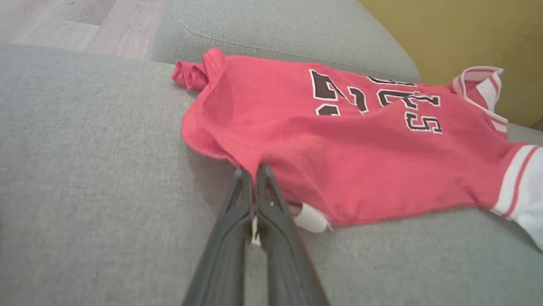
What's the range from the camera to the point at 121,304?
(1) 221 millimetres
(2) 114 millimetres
2
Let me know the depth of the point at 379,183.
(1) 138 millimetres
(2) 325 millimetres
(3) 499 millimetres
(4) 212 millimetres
4
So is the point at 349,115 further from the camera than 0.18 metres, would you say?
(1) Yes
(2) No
1
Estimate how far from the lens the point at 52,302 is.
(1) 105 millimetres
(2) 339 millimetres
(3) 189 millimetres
1
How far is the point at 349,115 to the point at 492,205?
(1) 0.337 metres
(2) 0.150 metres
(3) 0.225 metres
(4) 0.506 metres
2
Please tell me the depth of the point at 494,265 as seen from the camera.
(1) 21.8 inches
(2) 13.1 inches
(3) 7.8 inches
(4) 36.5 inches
3
